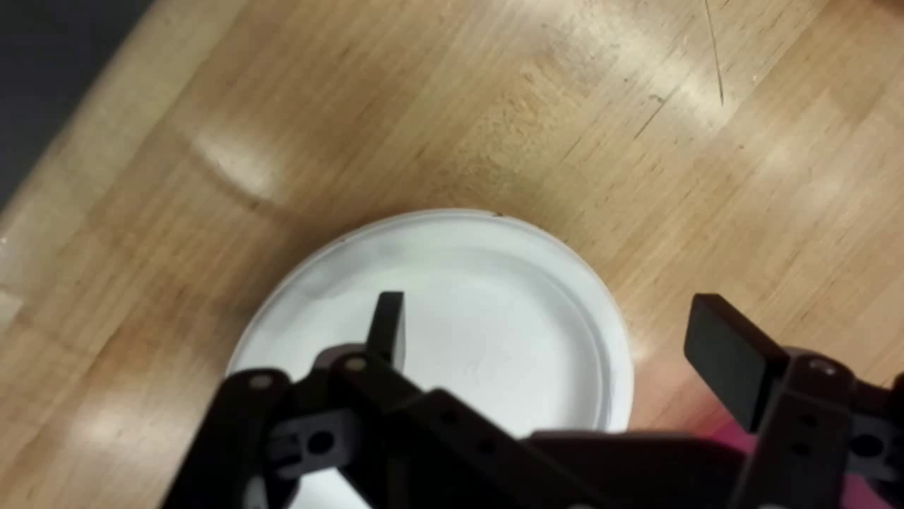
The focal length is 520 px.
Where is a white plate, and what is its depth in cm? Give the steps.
Position in the image: (516, 336)
Opposite edges: (287, 276), (628, 352)
Span in the image = √((628 − 287)² + (352 − 276)²) = 349 px
Physical span ≈ 12.5 cm
Distance from the camera = focal length × physical span / span in the image = 520 × 12.5 / 349 = 18.6 cm
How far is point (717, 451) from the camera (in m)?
0.091
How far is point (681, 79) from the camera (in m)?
0.192
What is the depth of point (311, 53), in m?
0.160
